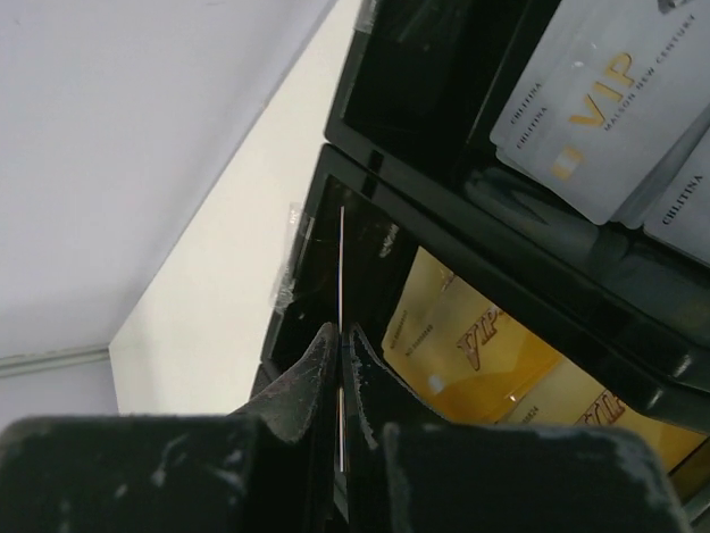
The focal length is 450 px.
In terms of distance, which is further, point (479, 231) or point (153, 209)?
point (153, 209)

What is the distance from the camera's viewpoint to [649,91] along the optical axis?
0.486 ft

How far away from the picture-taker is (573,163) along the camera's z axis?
0.17 meters

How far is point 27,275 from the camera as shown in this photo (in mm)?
548

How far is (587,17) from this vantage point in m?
0.16

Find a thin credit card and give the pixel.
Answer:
(340,267)

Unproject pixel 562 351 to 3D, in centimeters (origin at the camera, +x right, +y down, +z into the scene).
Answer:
(5.1, 2.1, 11.0)

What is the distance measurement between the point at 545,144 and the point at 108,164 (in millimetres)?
384

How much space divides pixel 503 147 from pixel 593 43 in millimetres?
48

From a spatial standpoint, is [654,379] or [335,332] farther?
[335,332]

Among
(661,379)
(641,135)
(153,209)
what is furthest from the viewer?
(153,209)

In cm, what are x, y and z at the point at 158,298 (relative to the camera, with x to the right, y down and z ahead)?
(-27.9, 4.5, 62.7)

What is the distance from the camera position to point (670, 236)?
150mm

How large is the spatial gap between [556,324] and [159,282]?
1.998 ft

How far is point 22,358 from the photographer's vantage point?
0.82 metres

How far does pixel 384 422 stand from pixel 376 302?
170mm

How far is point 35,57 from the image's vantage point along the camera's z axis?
291mm

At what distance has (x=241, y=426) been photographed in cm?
3.3
